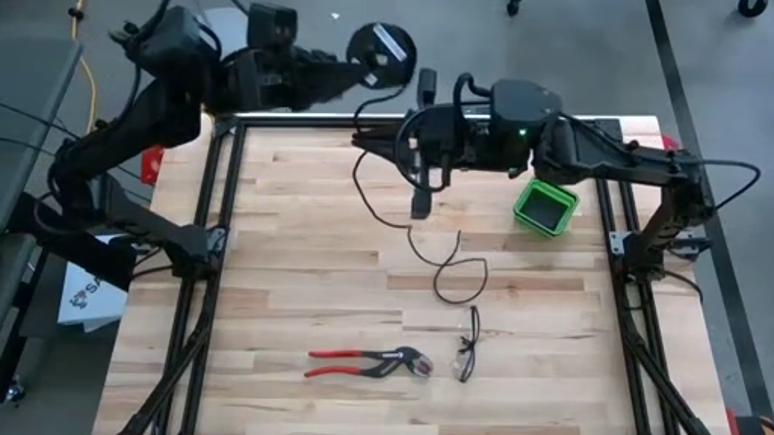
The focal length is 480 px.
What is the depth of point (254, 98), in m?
0.442
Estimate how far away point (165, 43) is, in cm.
45.7
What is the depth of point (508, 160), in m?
0.574
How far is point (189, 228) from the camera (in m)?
0.913
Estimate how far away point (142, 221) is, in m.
0.789
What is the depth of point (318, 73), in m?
0.502
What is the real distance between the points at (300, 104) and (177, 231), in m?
0.520
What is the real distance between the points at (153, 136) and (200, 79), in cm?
11.5
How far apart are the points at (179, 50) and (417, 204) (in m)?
0.289
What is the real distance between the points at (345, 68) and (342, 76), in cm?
0.8
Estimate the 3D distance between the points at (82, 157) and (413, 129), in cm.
41.2
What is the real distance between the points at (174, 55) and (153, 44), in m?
0.021
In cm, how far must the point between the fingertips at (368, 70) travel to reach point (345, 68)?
2.3
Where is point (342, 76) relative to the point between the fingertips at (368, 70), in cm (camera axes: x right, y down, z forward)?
-2.6, 0.7, -0.2
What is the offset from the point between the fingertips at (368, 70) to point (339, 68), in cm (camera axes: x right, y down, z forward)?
-2.9, -0.1, -0.4
